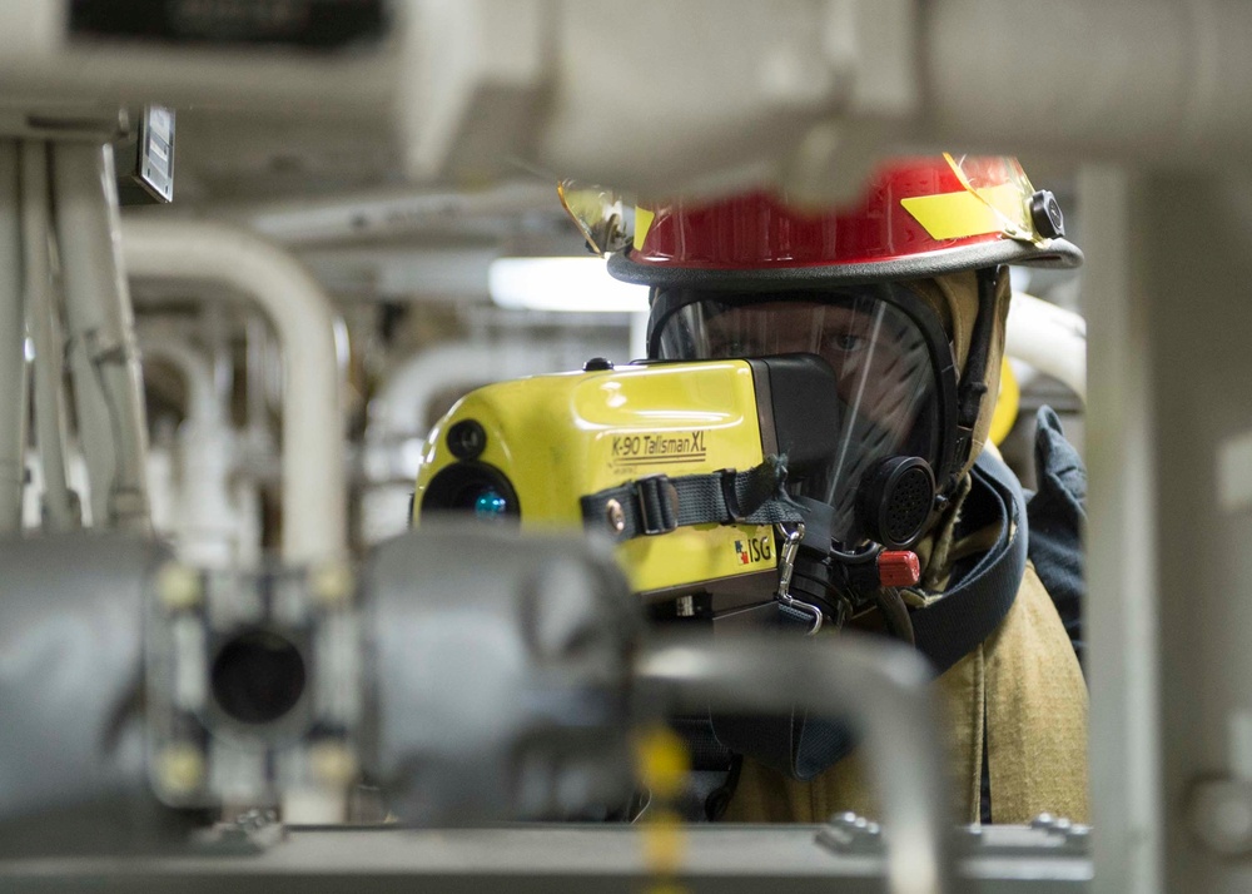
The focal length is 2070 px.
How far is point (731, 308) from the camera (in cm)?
140.9
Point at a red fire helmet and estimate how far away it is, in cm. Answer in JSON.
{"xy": [854, 233], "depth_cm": 138.3}
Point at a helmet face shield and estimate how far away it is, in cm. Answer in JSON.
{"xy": [860, 363], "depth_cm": 138.1}
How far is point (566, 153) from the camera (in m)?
0.720
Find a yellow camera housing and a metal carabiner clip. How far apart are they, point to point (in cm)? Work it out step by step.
Yellow camera housing: at (609, 453), depth ≈ 114.7 cm
Metal carabiner clip: at (789, 571), depth ≈ 126.7 cm
Difference across the image ≈ 13.1 cm
Depth difference = 126.7 - 114.7 = 12.0 cm
Distance = sqrt(difference across the image^2 + depth difference^2) = sqrt(13.1^2 + 12.0^2) = 17.8 cm
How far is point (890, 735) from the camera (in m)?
0.688
